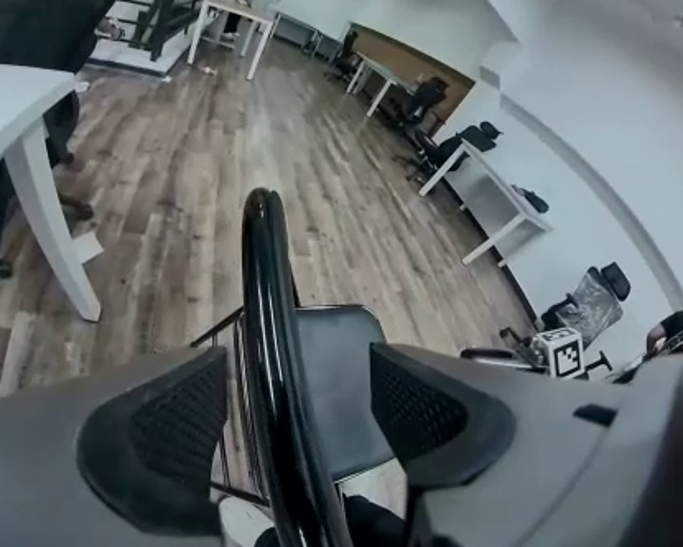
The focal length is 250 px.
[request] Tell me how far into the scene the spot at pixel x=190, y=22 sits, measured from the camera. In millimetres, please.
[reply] About 1810 millimetres
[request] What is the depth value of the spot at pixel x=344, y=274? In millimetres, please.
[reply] About 1349 millimetres
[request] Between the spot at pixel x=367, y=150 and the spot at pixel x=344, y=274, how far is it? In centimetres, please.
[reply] About 188.4 centimetres
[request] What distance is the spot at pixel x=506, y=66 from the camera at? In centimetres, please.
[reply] About 214.5 centimetres
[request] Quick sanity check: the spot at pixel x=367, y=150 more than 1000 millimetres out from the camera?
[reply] Yes
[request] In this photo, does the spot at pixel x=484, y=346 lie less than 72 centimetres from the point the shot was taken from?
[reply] No
